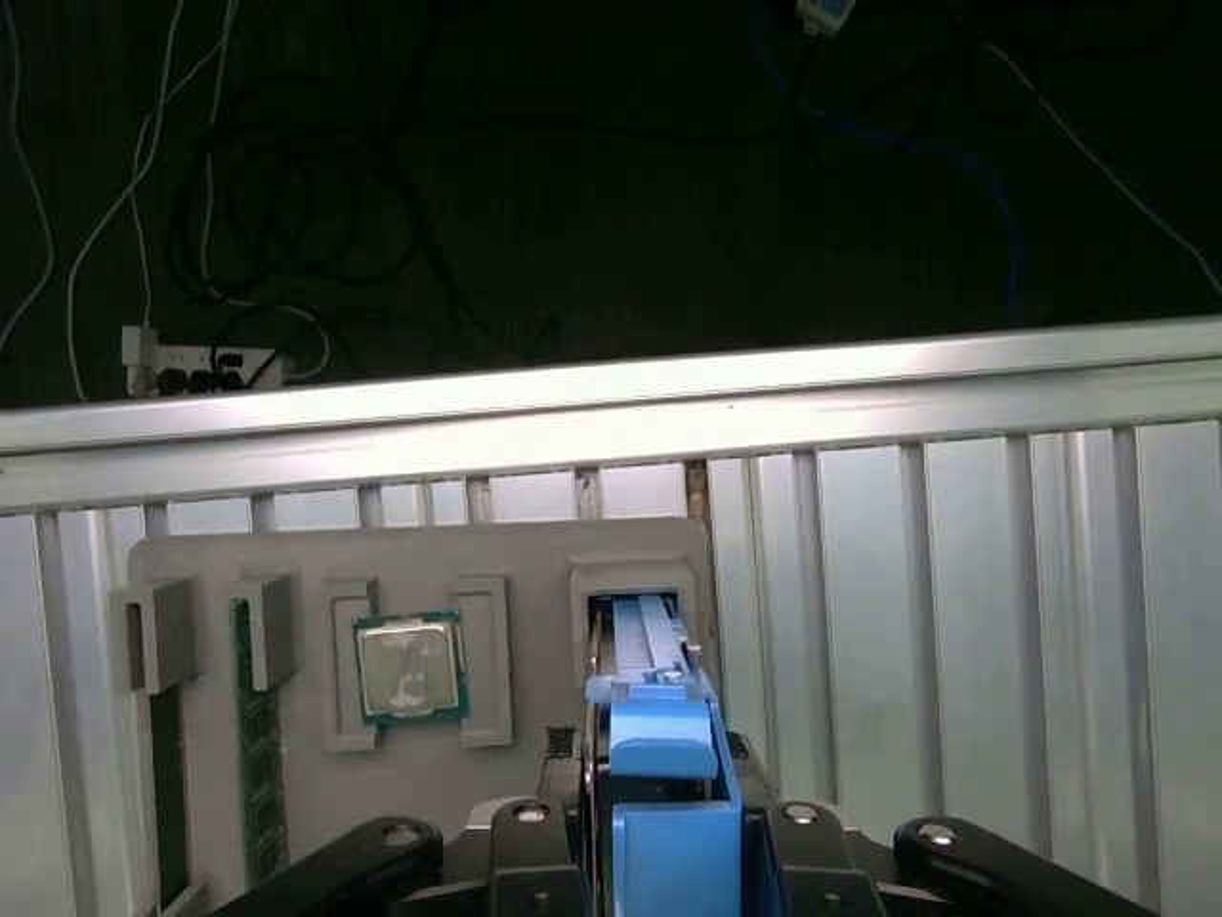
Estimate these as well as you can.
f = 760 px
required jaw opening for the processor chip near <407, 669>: 3.6 cm
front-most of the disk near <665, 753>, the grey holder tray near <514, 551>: the disk
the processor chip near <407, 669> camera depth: 25.8 cm
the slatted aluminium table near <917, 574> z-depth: 27.9 cm
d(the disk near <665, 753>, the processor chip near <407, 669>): 15.7 cm
